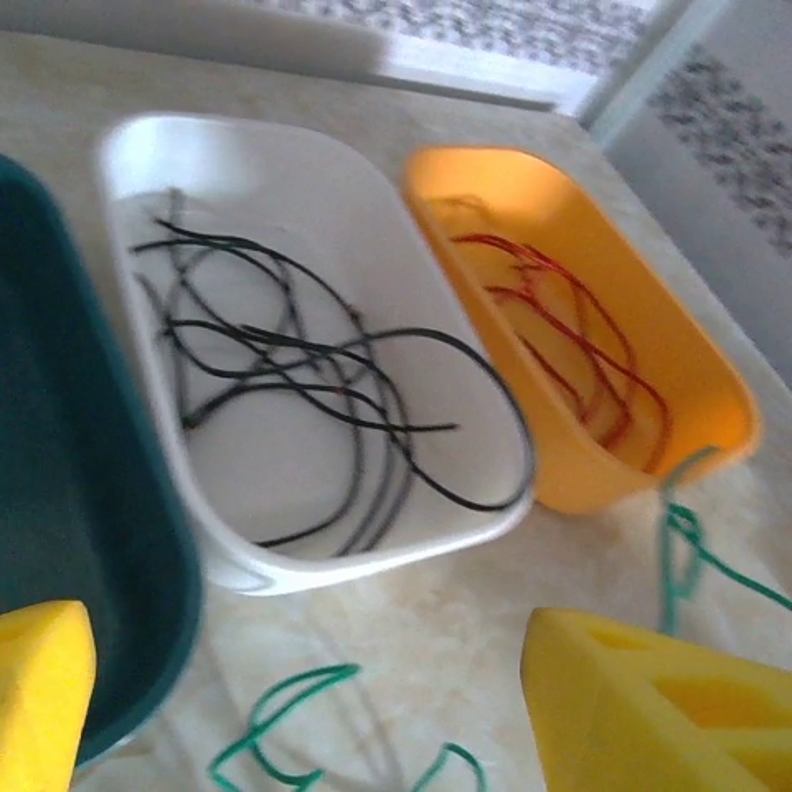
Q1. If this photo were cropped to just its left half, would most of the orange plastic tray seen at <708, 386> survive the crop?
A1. no

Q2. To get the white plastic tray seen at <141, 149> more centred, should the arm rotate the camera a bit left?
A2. yes

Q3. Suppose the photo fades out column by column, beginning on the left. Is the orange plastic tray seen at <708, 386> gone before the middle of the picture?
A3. no

